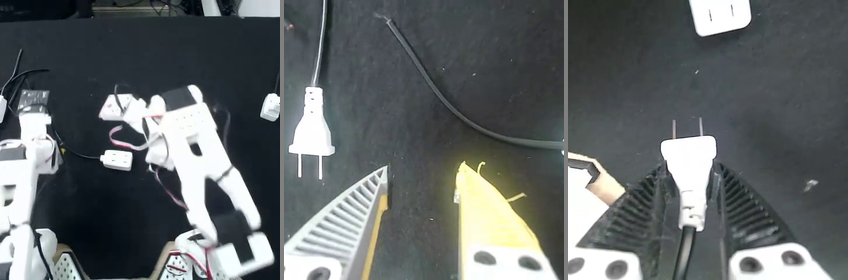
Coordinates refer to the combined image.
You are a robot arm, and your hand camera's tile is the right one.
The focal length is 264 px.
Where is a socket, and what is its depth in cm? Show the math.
Location: (720, 14)
Edge pixels: (693, 18), (751, 18)
Span in the image = 751 - 693 = 58 px
True span ~ 3.2 cm
Distance = focal length * true span / span in the image = 264 * 3.2 / 58 = 14.6 cm
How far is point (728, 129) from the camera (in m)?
0.198
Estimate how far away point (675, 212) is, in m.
0.242
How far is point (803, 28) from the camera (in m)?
0.162
